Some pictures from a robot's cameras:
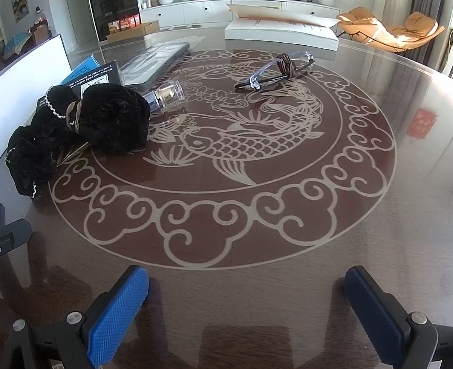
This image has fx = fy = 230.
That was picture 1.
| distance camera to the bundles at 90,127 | 0.152 m |
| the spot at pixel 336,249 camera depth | 0.114 m |
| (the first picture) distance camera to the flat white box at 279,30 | 0.332 m |
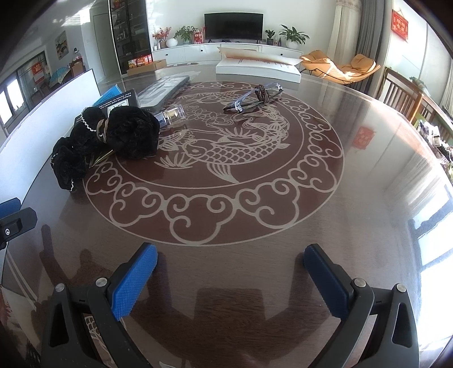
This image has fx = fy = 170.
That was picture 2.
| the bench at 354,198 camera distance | 0.138 m |
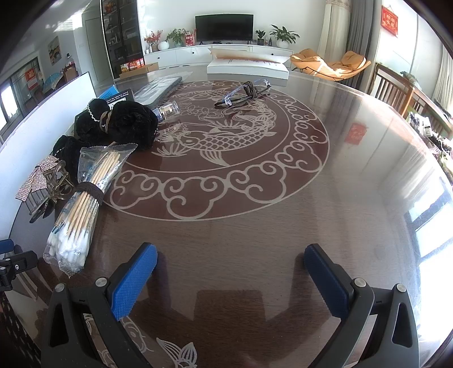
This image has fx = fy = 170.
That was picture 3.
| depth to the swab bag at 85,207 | 0.106 m |
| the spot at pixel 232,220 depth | 0.127 m |
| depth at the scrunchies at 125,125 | 0.149 m |
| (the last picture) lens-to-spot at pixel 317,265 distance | 0.087 m |
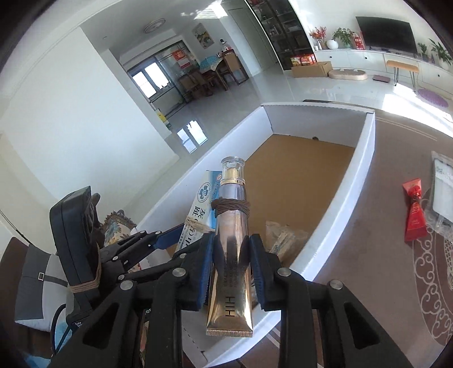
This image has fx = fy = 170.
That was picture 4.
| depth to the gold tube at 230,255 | 0.113 m |
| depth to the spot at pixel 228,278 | 0.103 m |
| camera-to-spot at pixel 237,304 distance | 0.094 m |
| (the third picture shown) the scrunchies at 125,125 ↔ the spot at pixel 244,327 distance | 0.206 m |
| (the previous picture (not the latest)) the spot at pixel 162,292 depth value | 0.095 m |
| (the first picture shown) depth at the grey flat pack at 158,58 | 0.287 m |
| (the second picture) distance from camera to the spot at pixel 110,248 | 0.110 m |
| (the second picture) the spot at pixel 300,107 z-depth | 0.242 m |
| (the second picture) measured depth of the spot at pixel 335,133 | 0.202 m |
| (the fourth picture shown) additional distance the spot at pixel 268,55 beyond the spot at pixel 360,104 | 2.133 m |
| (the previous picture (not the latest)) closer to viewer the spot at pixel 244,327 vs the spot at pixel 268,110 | the spot at pixel 244,327 |
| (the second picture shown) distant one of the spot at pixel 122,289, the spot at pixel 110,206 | the spot at pixel 110,206 |
